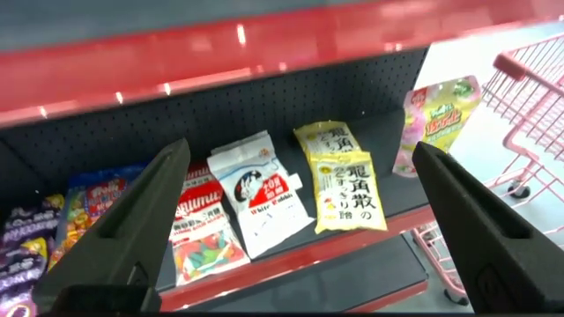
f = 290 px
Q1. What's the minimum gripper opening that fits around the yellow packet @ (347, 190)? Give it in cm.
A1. 12.1 centimetres

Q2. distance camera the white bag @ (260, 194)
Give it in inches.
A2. 21.3 inches

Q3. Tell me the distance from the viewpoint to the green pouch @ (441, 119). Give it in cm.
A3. 53.6 centimetres

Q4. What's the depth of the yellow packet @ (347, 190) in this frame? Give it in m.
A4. 0.563 metres

